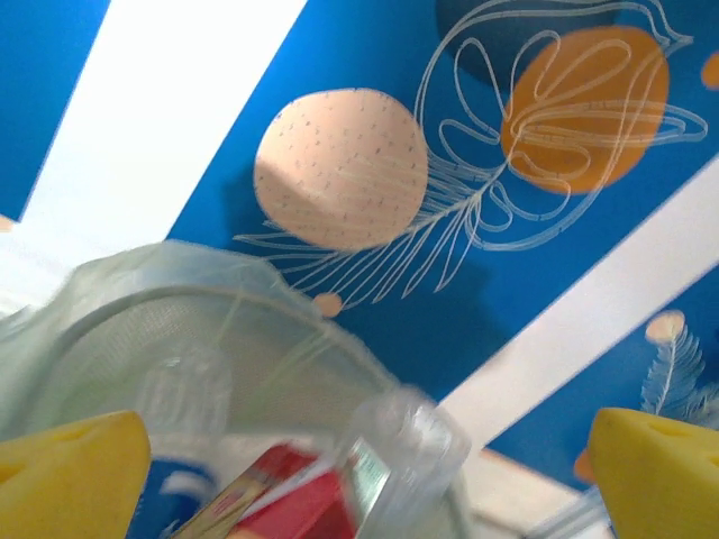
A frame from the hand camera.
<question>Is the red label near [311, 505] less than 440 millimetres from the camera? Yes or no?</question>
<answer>Yes.</answer>
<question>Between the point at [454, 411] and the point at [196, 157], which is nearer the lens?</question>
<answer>The point at [196, 157].</answer>
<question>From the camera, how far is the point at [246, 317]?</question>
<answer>328 millimetres.</answer>
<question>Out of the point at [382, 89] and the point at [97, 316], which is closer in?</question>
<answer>The point at [97, 316].</answer>
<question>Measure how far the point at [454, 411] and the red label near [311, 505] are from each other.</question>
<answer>459 millimetres.</answer>
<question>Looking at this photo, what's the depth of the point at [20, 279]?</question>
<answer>469 millimetres.</answer>
